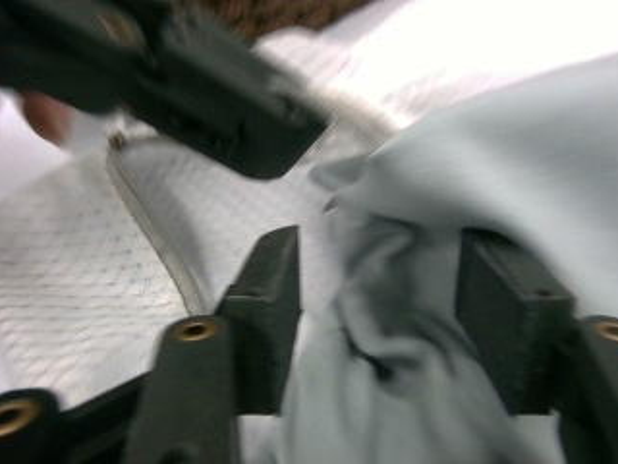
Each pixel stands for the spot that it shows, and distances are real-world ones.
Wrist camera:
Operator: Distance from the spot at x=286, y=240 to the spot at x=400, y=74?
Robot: My estimate is 17.2 centimetres.
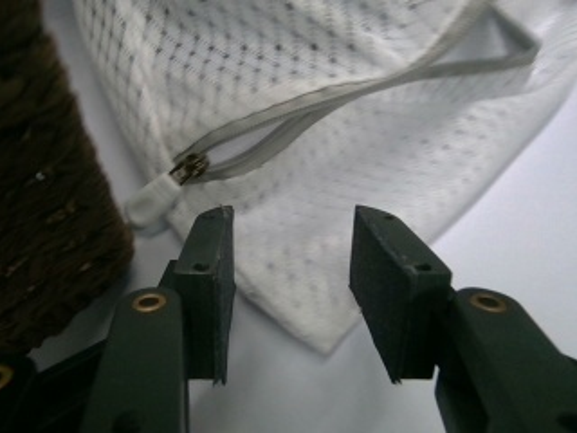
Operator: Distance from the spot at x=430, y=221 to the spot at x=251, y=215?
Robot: My estimate is 5.5 centimetres.
